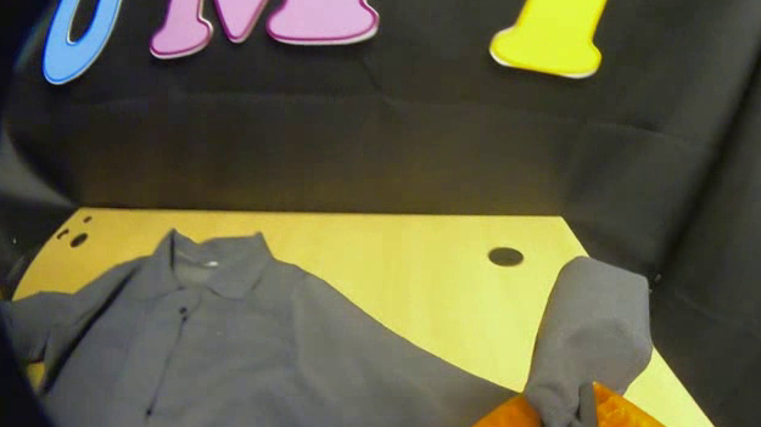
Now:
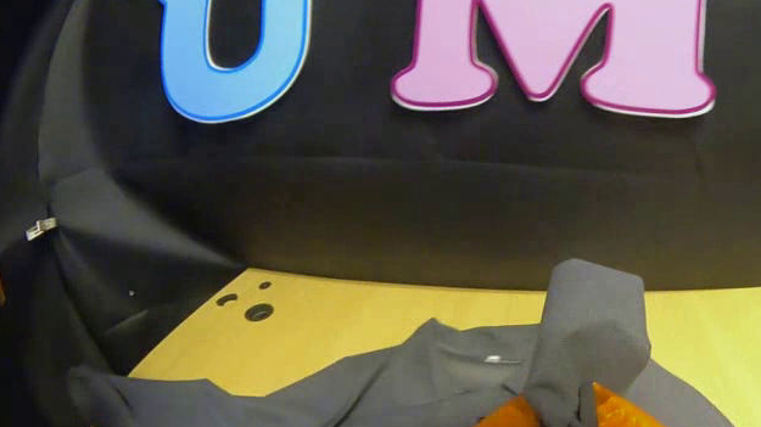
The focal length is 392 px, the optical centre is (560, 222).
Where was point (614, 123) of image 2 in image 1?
[297, 53]
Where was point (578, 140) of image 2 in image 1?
[272, 70]
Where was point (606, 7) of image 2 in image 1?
out of view
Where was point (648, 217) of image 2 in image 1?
[336, 139]
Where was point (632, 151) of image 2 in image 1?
[311, 78]
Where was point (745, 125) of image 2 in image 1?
[422, 47]
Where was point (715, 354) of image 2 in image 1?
[388, 272]
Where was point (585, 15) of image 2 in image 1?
out of view
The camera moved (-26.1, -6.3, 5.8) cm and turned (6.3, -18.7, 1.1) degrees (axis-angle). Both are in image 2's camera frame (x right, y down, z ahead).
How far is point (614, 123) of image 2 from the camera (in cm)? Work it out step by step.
In image 1: (297, 53)
Lens distortion: too large to triangulate
Depth ≈ 42.3 cm
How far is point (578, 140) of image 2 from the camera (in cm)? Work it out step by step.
In image 1: (272, 70)
Lens distortion: too large to triangulate
Depth ≈ 43.4 cm
